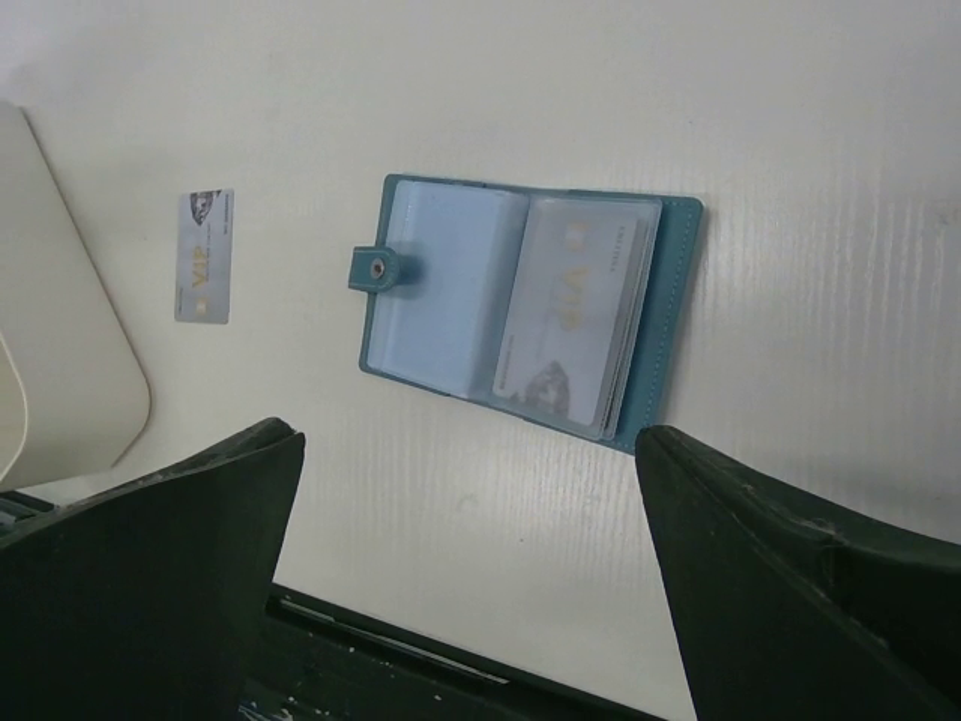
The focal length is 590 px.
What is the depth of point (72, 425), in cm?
36.1
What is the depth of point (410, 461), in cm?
30.3
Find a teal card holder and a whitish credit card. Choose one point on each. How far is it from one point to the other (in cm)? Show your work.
Teal card holder: pixel (436, 274), depth ≈ 28.0 cm
Whitish credit card: pixel (204, 239), depth ≈ 37.8 cm
Difference across the image ≈ 16.0 cm
Depth difference = 37.8 - 28.0 = 9.8 cm
Total distance = sqrt(difference across the image^2 + depth difference^2) = sqrt(16.0^2 + 9.8^2) = 18.8 cm
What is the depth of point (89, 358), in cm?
37.8
